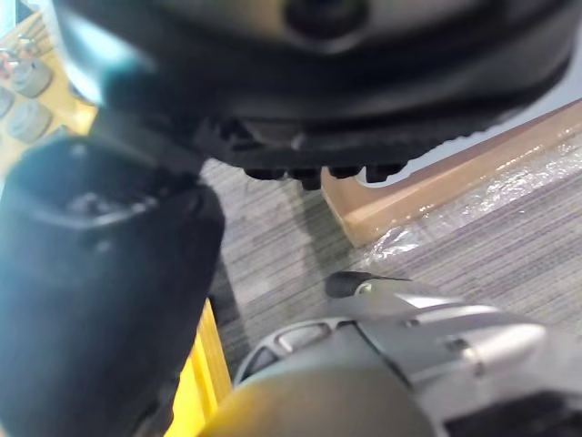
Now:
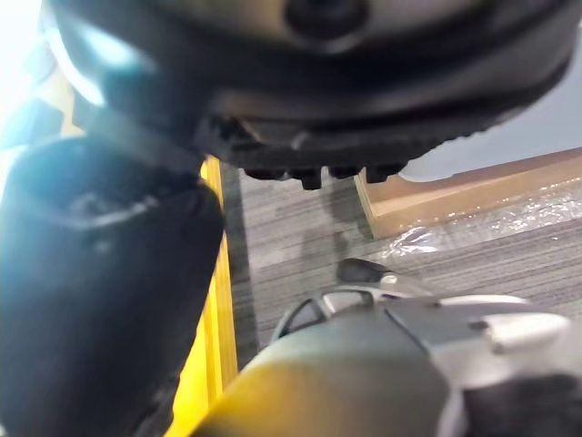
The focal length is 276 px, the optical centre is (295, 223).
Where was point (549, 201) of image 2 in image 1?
[510, 177]
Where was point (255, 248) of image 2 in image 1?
[238, 284]
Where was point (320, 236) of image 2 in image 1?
[302, 256]
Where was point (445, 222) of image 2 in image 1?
[417, 218]
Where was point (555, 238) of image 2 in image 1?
[522, 211]
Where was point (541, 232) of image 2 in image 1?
[508, 208]
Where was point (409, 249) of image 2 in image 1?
[390, 251]
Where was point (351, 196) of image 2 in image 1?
[323, 211]
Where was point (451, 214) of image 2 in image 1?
[422, 209]
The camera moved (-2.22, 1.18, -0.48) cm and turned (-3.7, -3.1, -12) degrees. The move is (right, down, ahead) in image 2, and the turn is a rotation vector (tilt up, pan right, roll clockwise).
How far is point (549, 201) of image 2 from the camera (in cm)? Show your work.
In image 1: (510, 177)
Lens distortion: small
Without the rotation = (510, 177) rotated by (3.7, 3.1, 12) degrees = (544, 206)
Disparity in x = 544 - 549 = -5 px, too small to triangulate
Estimated depth: about 58.1 cm
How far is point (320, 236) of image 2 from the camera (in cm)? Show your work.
In image 1: (302, 256)
Lens distortion: small
Without the rotation = (302, 256) rotated by (3.7, 3.1, 12) degrees = (312, 240)
Disparity in x = 312 - 320 = -8 px, too small to triangulate
Estimated depth: about 67.3 cm
